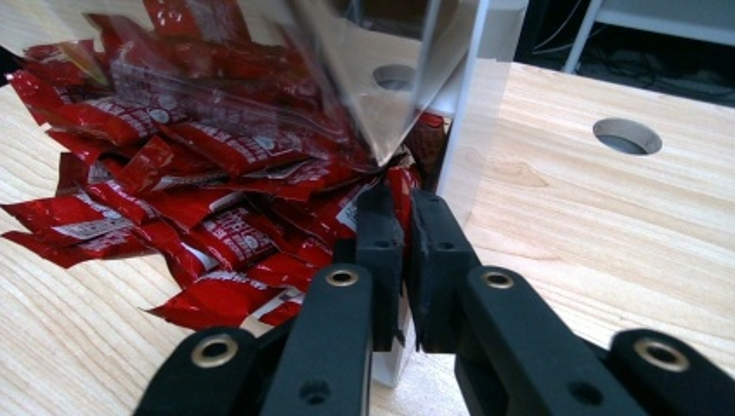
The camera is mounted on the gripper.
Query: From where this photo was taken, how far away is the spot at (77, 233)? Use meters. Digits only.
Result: 0.109
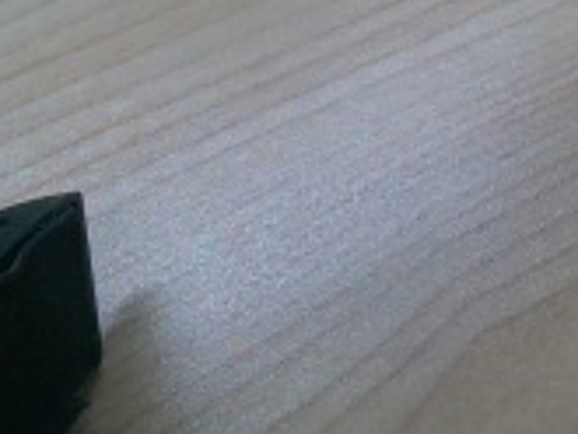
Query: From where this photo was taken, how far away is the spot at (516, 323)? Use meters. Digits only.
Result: 0.101
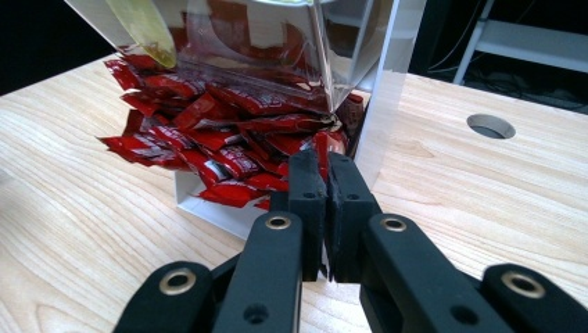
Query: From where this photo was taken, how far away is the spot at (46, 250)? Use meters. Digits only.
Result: 0.221
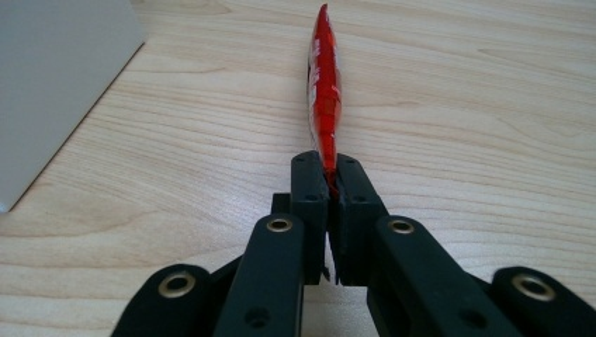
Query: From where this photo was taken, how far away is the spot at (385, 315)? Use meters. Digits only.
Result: 0.068
